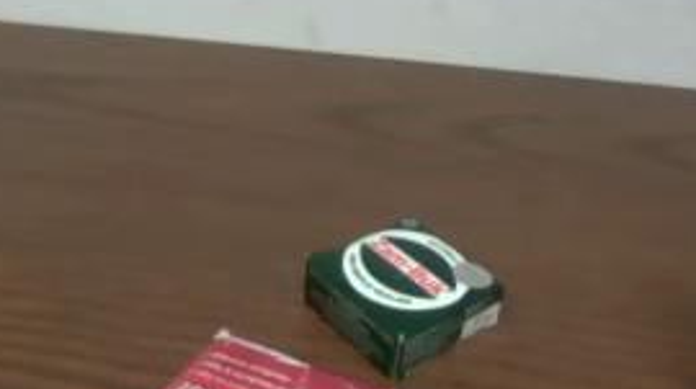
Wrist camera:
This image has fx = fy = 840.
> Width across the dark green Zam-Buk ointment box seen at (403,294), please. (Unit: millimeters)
61 millimeters
